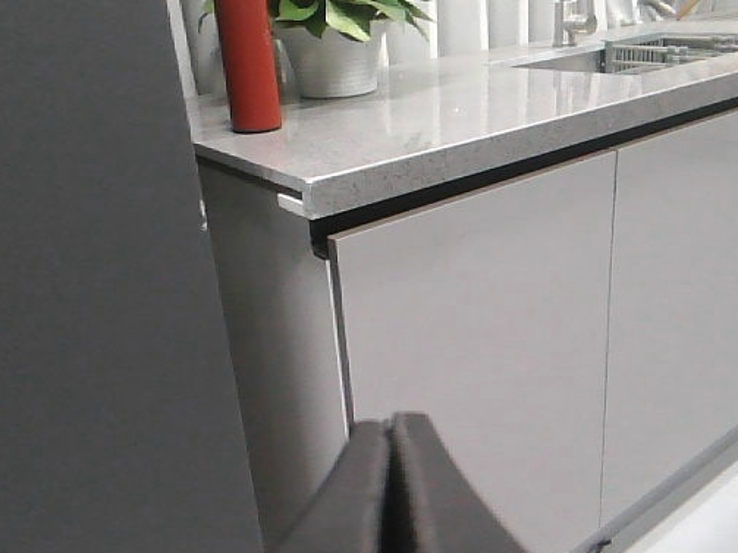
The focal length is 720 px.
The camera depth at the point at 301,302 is 83.4 centimetres.
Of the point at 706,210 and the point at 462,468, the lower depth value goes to the point at 462,468.
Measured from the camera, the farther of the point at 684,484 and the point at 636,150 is the point at 684,484.
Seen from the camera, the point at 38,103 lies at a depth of 50.6 centimetres.
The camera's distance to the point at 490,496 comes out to 106.2 centimetres.
